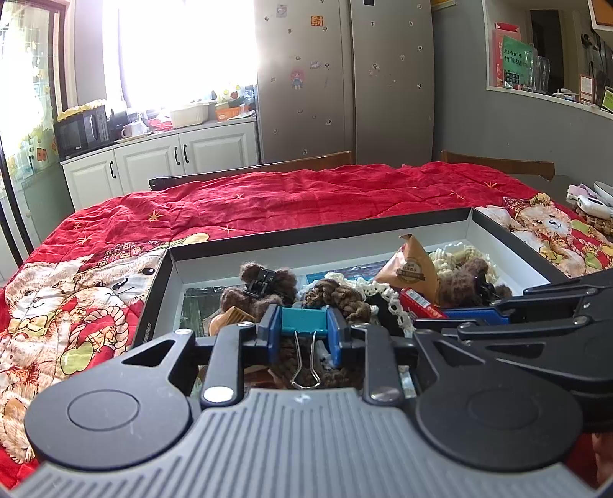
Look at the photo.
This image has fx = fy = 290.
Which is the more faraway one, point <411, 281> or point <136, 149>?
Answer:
point <136, 149>
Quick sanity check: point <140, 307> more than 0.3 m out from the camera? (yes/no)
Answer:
no
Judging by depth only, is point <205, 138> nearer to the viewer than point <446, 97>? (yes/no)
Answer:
no
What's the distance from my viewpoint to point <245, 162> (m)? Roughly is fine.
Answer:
1.6
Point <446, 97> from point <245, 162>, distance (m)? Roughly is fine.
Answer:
1.2
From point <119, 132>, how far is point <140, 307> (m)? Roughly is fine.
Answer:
1.8
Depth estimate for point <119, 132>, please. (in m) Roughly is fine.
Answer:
1.4
